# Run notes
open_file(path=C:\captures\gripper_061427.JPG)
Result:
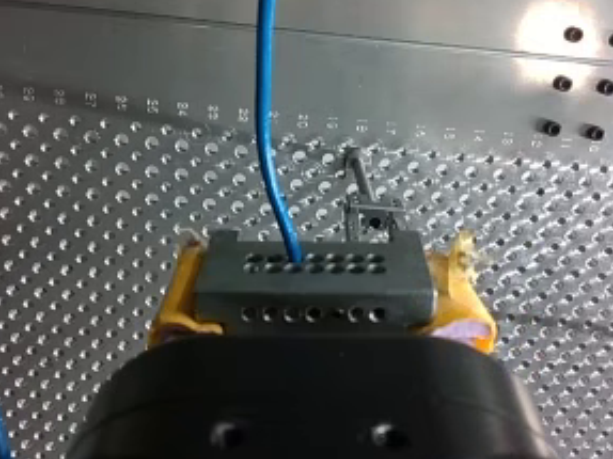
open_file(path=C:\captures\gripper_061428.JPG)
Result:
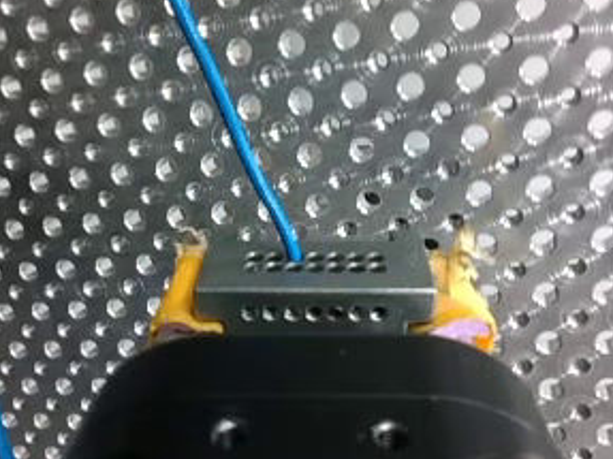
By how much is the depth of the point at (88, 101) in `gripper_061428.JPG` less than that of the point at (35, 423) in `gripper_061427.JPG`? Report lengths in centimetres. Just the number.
26.4
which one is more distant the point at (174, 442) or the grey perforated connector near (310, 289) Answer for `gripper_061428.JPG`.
grey perforated connector near (310, 289)
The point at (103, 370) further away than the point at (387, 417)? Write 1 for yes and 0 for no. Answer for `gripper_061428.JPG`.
1
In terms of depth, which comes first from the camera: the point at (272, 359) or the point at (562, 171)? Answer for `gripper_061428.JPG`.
point at (272, 359)
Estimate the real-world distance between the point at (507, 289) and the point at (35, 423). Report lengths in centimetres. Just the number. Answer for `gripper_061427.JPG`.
38.6
